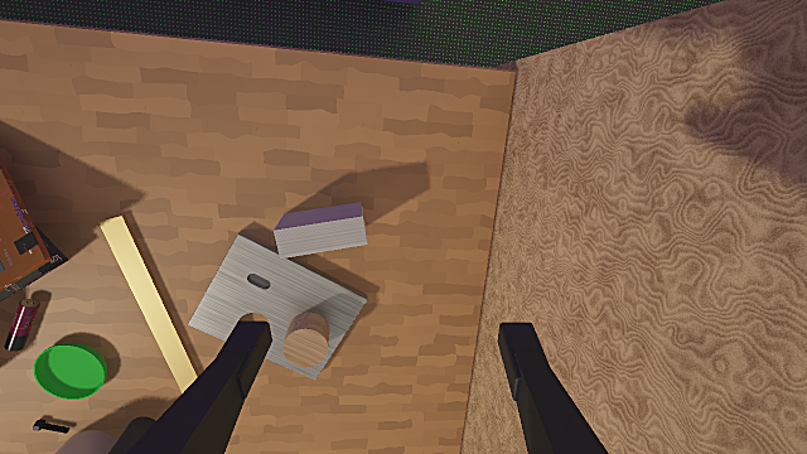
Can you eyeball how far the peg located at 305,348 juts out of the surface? 0.031 metres
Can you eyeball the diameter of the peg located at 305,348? 0.042 metres
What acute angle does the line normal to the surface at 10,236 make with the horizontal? 67°
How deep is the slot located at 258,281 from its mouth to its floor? 0.008 metres
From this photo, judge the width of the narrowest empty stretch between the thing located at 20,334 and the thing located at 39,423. 0.084 metres
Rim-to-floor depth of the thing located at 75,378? 0.009 metres
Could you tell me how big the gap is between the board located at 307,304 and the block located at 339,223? 0.014 metres
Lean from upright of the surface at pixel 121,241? 90°
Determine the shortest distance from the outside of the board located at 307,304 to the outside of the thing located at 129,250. 0.016 metres
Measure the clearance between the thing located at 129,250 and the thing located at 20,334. 0.082 metres
